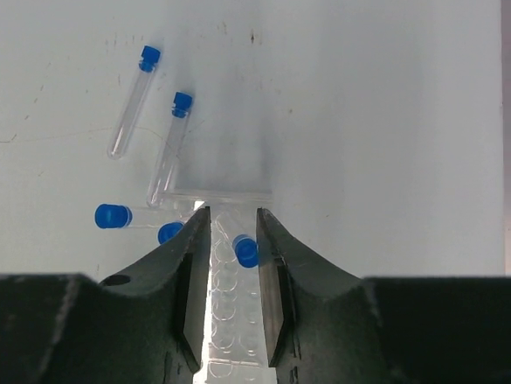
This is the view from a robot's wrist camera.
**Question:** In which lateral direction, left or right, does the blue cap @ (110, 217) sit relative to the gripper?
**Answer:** Left.

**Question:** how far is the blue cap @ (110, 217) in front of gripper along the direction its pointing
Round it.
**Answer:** 0.01 m.

